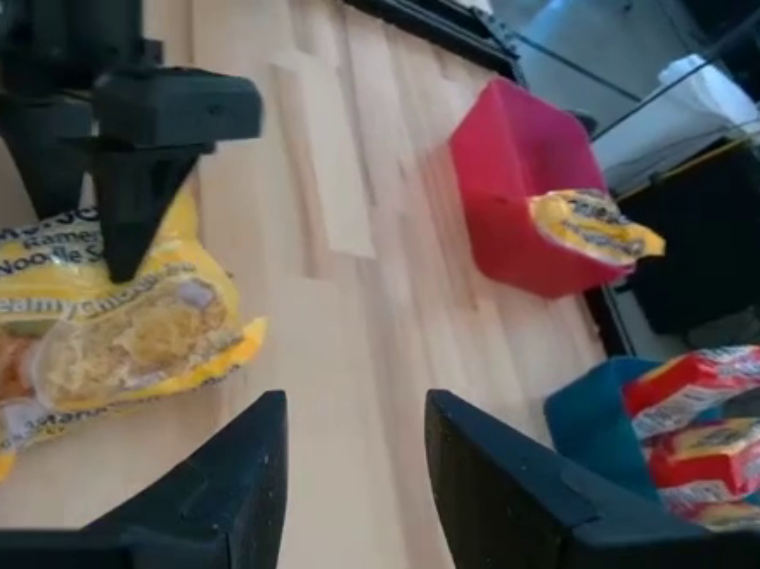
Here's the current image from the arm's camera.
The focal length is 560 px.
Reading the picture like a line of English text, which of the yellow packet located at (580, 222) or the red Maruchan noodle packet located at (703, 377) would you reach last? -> the red Maruchan noodle packet
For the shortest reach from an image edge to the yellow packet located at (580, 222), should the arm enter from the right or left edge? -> right
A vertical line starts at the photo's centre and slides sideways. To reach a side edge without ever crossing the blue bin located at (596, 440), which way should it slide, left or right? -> left
